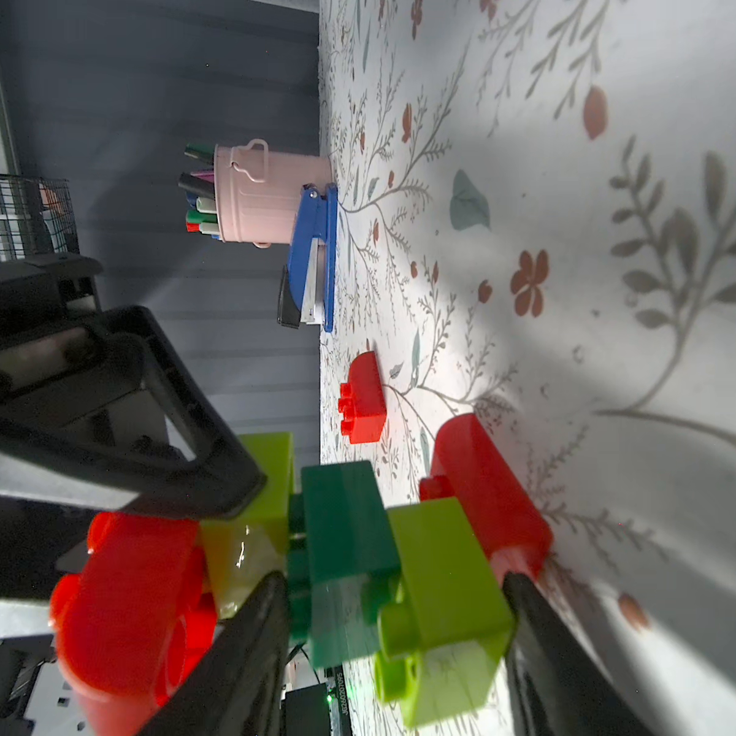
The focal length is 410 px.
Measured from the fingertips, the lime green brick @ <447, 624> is 2 centimetres away.
